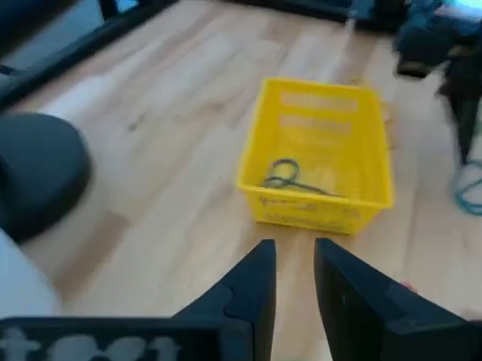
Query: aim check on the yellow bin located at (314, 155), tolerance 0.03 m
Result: no
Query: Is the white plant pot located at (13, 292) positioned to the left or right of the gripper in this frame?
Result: The answer is left.
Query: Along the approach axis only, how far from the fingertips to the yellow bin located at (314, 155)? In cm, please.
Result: About 25.0 cm, forward only.
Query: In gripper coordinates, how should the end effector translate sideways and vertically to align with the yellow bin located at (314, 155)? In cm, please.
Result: Move the gripper 3.8 cm right and 2.7 cm down.
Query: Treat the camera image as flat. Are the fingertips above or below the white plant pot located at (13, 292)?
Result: In the camera image, the fingertips are above the white plant pot located at (13, 292).
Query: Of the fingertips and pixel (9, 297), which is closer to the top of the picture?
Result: The fingertips are closer to the top edge than pixel (9, 297).
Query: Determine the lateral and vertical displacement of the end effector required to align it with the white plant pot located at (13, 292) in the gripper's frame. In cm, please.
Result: You'd move 15.3 cm left and 6.2 cm down.
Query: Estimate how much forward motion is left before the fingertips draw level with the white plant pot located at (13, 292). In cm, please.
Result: Estimated 6.4 cm.
